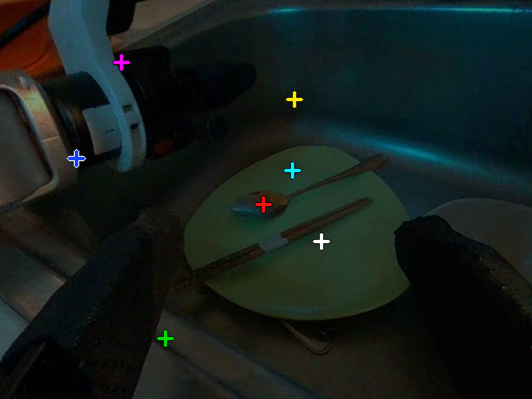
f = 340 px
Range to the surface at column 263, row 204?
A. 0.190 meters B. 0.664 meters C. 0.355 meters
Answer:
C
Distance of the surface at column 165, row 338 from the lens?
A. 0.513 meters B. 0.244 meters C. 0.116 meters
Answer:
C
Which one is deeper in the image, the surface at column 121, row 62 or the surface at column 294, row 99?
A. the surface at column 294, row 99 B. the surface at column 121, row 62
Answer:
A
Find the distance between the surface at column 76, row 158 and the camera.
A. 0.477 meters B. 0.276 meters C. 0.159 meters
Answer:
C
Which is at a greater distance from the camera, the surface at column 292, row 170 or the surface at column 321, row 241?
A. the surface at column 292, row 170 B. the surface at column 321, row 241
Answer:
A
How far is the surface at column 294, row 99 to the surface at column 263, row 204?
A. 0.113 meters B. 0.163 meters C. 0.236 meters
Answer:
B
